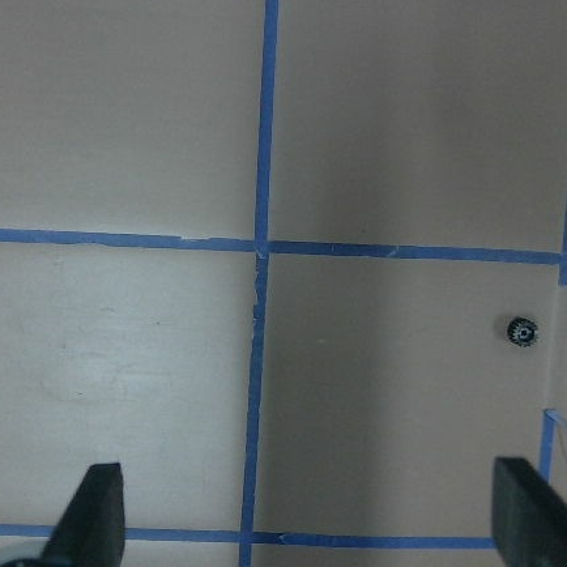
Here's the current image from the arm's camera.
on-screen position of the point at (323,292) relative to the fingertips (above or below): above
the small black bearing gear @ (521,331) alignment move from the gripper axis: 0.194 m right, 0.038 m down
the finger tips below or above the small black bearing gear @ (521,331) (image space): below
